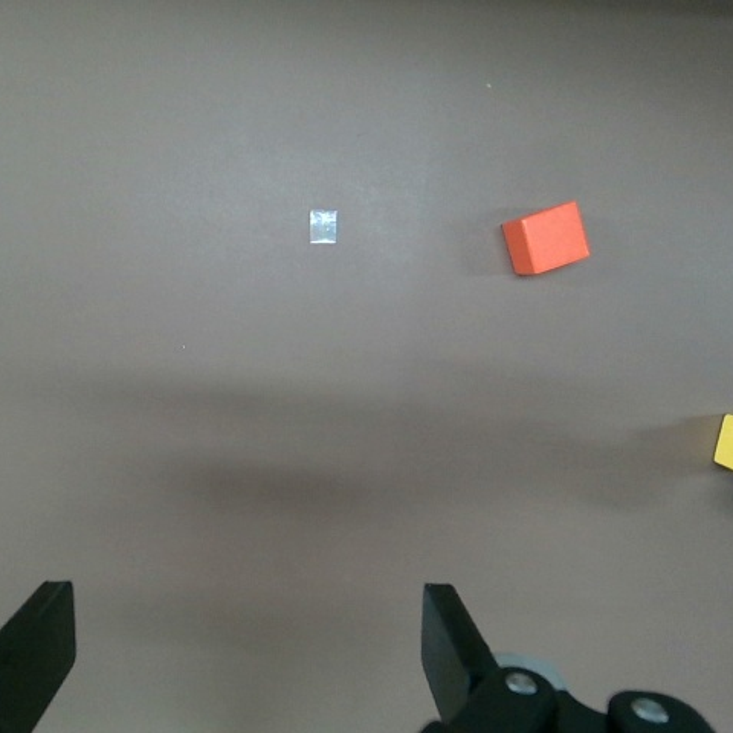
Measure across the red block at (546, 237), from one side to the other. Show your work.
Real size ≈ 4.8 cm
Opposite edges: (538, 213), (556, 267)
Apparent size = √((556 − 538)² + (267 − 213)²) = 57 px
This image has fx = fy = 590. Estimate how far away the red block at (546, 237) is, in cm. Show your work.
Depth = focal length × real size ÷ apparent size = 590 × 4.8 ÷ 57 = 49.7 cm
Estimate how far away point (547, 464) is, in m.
0.58
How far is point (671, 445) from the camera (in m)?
0.58
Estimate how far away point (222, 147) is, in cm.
53.4
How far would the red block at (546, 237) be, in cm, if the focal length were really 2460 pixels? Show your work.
Depth = focal length × real size ÷ apparent size = 2460 × 4.8 ÷ 57 = 207.2 cm
